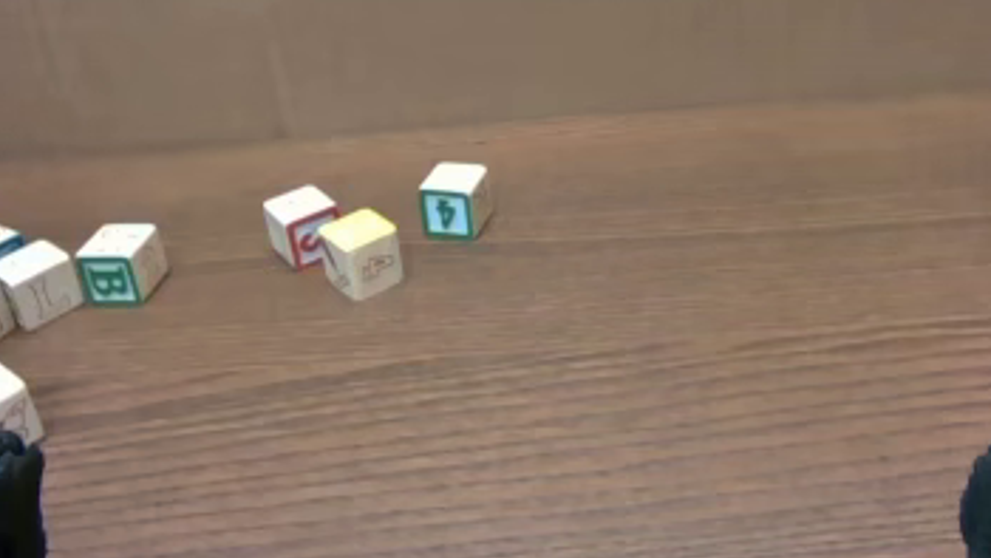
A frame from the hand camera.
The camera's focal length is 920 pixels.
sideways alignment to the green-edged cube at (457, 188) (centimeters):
4.0 to the left
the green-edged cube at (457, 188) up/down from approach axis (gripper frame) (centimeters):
15.2 down
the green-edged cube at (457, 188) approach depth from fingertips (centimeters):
36.4
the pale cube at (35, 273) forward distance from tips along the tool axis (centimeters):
30.8
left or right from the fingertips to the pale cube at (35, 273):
left
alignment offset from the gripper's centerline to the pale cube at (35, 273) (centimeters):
24.3 to the left, 17.2 down
